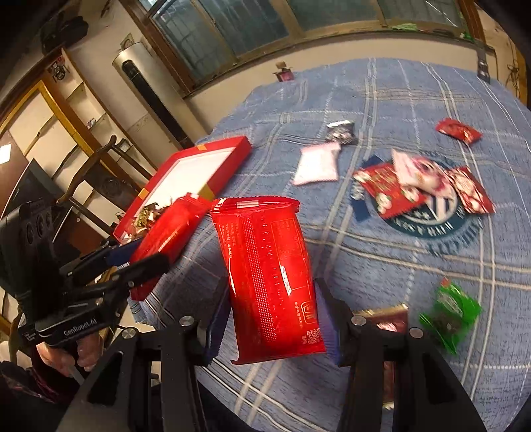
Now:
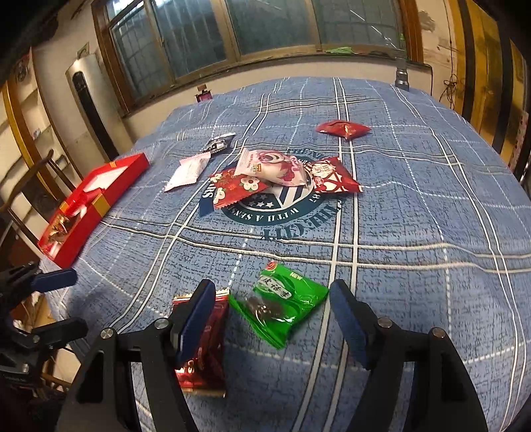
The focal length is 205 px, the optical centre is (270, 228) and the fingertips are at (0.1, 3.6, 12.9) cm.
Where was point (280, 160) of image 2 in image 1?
[435, 172]
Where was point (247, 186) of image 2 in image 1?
[408, 195]
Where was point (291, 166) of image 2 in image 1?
[442, 178]
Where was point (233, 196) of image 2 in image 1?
[398, 206]
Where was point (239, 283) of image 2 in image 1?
[415, 299]
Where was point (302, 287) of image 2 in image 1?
[467, 304]
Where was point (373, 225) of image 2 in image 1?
[502, 245]
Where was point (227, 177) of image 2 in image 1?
[382, 181]
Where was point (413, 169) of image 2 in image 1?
[520, 188]
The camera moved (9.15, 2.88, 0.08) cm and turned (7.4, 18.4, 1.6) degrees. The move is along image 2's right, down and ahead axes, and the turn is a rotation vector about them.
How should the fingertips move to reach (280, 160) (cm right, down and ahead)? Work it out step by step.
Same point in image 1: (435, 172)
Lens distortion: too large to triangulate
Depth by eye: about 18.7 cm
Right of the camera: about 1.0 cm
Down from the camera: about -6.5 cm
From the fingertips = (right, down, depth) - fingertips = (1.0, -6.5, 18.7) - (0.1, 3.6, 12.9) = (0.9, -10.1, 5.8) cm
Is that point where the fingertips would close? no
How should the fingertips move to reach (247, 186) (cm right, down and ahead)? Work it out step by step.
Same point in image 1: (408, 195)
Lens distortion: too large to triangulate
Depth by eye: about 18.8 cm
Right of the camera = (x - centre x) * depth / focal length = (247 - 270) * 18.8 / 205 = -2.1 cm
Down from the camera = (y - centre y) * depth / focal length = (186 - 228) * 18.8 / 205 = -3.9 cm
From the fingertips = (right, down, depth) - fingertips = (-2.1, -3.9, 18.8) - (0.1, 3.6, 12.9) = (-2.2, -7.5, 5.9) cm
Is that point where the fingertips would close? no
